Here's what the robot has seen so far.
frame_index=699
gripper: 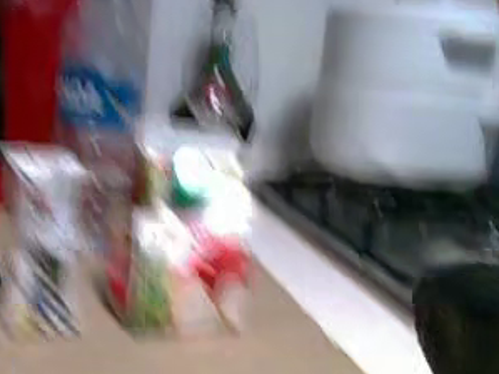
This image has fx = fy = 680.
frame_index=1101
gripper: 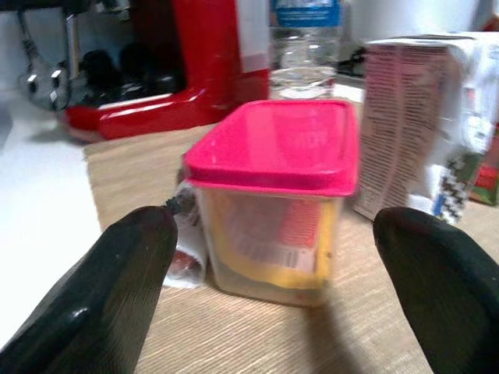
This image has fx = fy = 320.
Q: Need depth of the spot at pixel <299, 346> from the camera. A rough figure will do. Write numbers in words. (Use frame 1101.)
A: five inches
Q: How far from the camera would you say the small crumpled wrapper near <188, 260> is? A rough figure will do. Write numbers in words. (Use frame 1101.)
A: six inches
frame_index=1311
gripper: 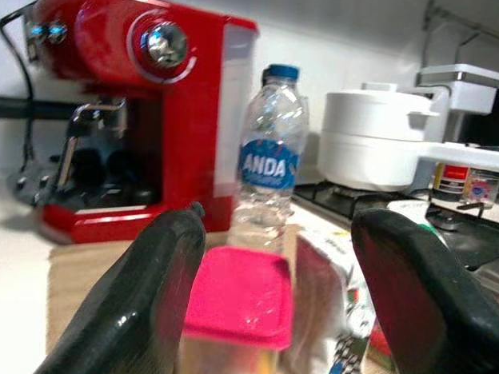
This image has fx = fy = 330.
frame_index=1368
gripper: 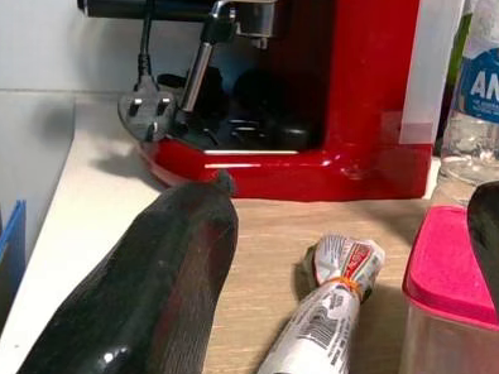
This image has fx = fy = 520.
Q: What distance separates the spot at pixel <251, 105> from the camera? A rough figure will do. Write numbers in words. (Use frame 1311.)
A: twelve inches
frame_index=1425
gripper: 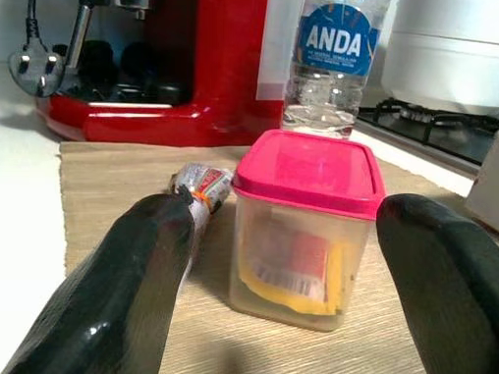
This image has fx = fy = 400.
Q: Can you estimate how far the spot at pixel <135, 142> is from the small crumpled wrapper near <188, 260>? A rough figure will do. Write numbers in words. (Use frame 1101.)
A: eight inches
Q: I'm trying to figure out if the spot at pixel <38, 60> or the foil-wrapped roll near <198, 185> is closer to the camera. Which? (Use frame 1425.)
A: the foil-wrapped roll near <198, 185>
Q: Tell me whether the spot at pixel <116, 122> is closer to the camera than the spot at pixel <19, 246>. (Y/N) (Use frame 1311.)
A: N
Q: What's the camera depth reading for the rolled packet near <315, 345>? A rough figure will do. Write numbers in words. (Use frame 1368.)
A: eight inches
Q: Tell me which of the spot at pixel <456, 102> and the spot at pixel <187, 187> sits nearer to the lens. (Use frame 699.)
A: the spot at pixel <187, 187>
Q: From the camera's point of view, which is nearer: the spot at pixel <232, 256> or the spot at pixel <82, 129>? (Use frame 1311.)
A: the spot at pixel <232, 256>
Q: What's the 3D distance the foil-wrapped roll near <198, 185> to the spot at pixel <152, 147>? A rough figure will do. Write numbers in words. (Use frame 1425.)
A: five inches
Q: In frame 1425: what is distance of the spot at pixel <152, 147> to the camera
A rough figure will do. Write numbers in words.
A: fifteen inches
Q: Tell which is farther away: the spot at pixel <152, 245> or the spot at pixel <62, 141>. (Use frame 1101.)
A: the spot at pixel <62, 141>
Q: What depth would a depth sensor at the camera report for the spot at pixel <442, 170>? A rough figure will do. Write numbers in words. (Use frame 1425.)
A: seventeen inches
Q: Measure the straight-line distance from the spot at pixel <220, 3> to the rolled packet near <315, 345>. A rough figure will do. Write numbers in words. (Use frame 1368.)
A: eleven inches
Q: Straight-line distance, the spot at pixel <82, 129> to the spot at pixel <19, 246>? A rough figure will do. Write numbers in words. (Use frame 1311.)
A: six inches
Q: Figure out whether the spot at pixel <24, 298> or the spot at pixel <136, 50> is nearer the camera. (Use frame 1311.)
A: the spot at pixel <24, 298>
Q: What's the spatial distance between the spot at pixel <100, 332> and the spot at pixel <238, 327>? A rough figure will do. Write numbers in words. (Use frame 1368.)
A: eight inches
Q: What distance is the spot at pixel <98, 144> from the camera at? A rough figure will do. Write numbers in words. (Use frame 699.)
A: nineteen inches
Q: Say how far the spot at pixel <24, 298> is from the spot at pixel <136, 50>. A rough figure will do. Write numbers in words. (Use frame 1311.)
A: ten inches
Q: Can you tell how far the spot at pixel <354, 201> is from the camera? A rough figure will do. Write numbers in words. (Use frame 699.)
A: twenty-eight inches
